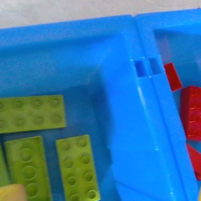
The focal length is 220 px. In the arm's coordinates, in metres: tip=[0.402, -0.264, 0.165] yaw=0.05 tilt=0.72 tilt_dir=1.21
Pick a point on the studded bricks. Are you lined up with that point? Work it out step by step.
Studded bricks: pixel (78, 169)
Spot straight below the gripper: (68, 175)
Offset right in the image ≈ 0.009 m
Offset up in the image ≈ 0.005 m
Image right, in the arm's axes = (cos(yaw), sin(yaw)) = (cos(0.05), sin(0.05)) = (0.999, 0.050)
Image up, in the arm's axes = (-sin(yaw), cos(yaw)) = (-0.050, 0.999)
Move = offset right * image right + offset up * image up = 0.009 * (0.999, 0.050) + 0.005 * (-0.050, 0.999) = (0.009, 0.005) m
New position = tip + move = (0.402, -0.264) + (0.009, 0.005) = (0.411, -0.259) m
Length of the move = sqrt(0.009^2 + 0.005^2) = 0.010 m
Lined up (within 0.02 m)? 0.010 < 0.02, so yes
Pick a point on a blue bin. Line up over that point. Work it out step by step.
Blue bin: pixel (149, 147)
Spot straight below the gripper: (68, 175)
Offset right in the image ≈ 0.041 m
Offset up in the image ≈ 0.022 m
Image right, in the arm's axes = (cos(yaw), sin(yaw)) = (cos(0.05), sin(0.05)) = (0.999, 0.050)
Image up, in the arm's axes = (-sin(yaw), cos(yaw)) = (-0.050, 0.999)
Move = offset right * image right + offset up * image up = 0.041 * (0.999, 0.050) + 0.022 * (-0.050, 0.999) = (0.040, 0.024) m
New position = tip + move = (0.402, -0.264) + (0.040, 0.024) = (0.442, -0.240) m
Length of the move = sqrt(0.040^2 + 0.024^2) = 0.047 m
Lined up already (within 0.02 m)? 0.047 >= 0.02, so no
